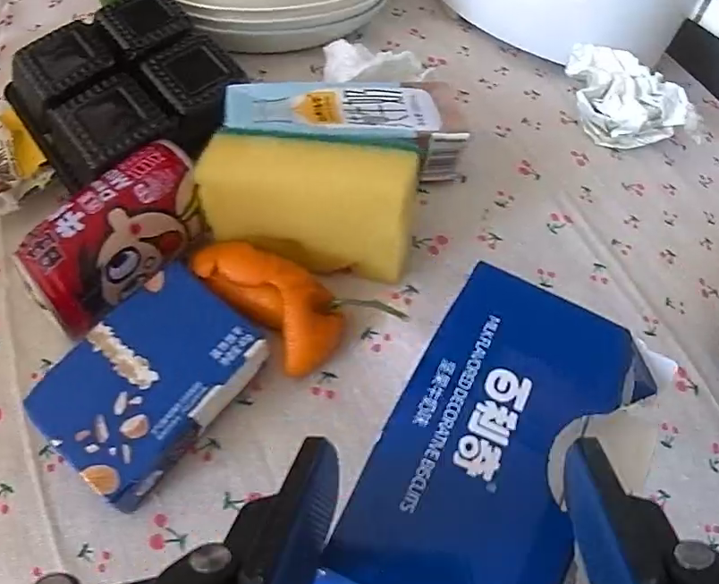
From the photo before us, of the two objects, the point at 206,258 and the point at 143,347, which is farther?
the point at 206,258

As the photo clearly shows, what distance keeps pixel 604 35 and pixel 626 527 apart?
36.3 cm

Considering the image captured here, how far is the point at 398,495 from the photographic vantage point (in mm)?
111

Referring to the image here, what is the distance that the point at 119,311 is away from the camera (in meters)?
0.211

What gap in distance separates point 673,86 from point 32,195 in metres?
0.403

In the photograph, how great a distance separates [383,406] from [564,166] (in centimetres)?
19.1

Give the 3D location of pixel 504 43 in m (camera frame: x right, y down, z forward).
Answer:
(0.107, -0.195, 0.387)

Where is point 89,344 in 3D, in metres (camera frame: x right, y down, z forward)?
(-0.109, 0.020, 0.201)

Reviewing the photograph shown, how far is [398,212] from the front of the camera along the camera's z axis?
0.685 ft

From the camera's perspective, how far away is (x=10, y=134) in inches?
10.11

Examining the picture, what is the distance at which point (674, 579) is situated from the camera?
64 millimetres

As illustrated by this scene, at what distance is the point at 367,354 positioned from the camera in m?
0.236

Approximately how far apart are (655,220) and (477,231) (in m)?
0.123

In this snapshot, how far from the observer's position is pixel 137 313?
212mm

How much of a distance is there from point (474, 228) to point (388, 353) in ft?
0.278

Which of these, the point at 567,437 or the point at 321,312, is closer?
the point at 567,437

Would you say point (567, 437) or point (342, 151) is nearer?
point (567, 437)

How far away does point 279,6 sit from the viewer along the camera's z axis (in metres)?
0.301

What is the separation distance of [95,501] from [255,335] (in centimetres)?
9.6

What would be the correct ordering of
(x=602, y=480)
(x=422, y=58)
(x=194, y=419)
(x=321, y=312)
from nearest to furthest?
(x=602, y=480) → (x=194, y=419) → (x=321, y=312) → (x=422, y=58)

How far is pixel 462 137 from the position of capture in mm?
261

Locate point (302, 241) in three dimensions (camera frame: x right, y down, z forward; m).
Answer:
(-0.024, -0.021, 0.231)

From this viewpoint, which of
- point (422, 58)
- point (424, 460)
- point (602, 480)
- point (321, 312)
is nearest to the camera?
point (602, 480)
